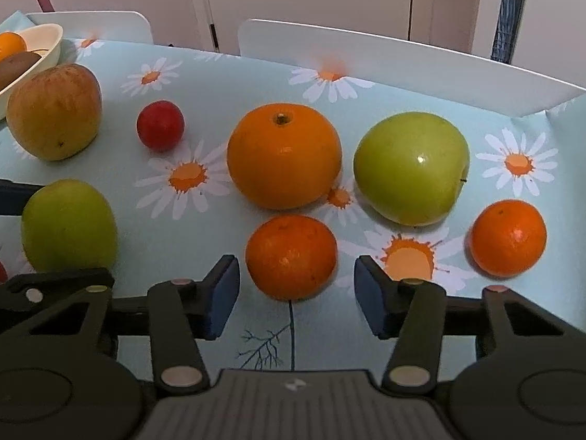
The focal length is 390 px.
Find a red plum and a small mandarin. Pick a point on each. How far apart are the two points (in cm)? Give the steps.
Red plum: at (160, 125), depth ≈ 23.3 cm
Small mandarin: at (291, 256), depth ≈ 14.8 cm
Difference in the image plane ≈ 10.3 cm
Depth difference = 23.3 − 14.8 = 8.5 cm
Distance = √(difference in the image plane² + depth difference²) = √(10.3² + 8.5²) = 13.4 cm
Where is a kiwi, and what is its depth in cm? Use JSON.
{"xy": [14, 71], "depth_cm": 30.2}
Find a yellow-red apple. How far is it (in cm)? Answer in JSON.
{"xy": [55, 111], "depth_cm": 21.5}
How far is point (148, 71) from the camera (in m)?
0.323
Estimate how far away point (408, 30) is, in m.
1.121
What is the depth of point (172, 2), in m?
1.312
